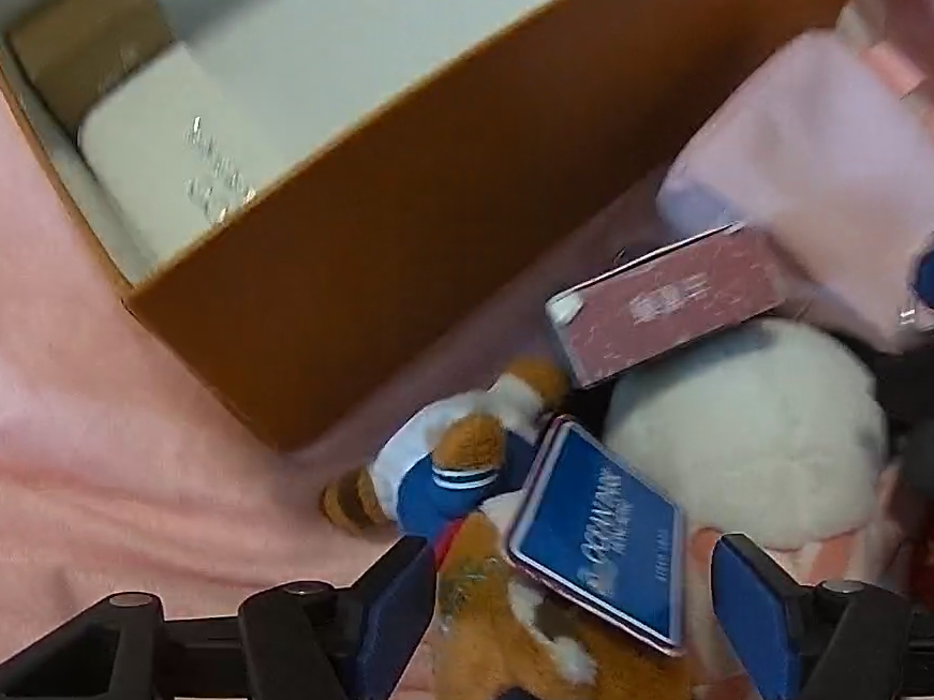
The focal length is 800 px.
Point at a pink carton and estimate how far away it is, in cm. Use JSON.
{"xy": [670, 307], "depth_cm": 19.6}
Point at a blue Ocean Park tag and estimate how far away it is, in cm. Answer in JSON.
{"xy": [608, 540], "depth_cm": 14.7}
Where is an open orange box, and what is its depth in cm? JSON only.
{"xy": [525, 204], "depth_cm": 23.4}
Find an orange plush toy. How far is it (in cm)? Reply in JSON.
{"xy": [547, 653], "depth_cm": 12.9}
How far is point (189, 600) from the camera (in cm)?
20.0
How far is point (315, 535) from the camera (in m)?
0.231
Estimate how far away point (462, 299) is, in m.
0.251
